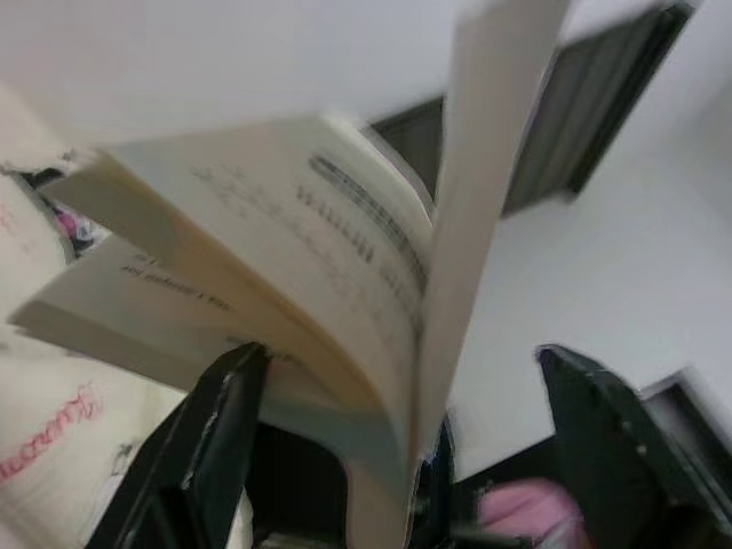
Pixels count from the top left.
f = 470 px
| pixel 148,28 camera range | 79.9 cm. |
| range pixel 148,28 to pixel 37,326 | 86.3 cm. |
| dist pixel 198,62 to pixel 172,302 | 86.8 cm. |
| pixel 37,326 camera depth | 11.4 cm. |
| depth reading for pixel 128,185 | 8.7 cm. |
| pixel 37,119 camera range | 81.5 cm. |
